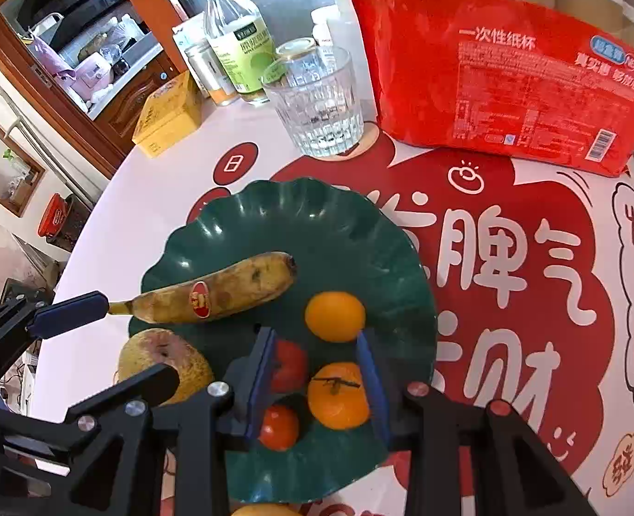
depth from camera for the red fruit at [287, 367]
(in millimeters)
Close to 153 millimeters.

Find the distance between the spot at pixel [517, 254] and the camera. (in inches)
Somewhere near 6.8 inches.

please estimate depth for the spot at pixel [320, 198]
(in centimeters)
I'd estimate 20.7 centimeters.

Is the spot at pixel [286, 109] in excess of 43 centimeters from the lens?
No.

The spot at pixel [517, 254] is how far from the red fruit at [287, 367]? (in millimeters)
Approximately 179 millimeters.

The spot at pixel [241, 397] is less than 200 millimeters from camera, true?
Yes.

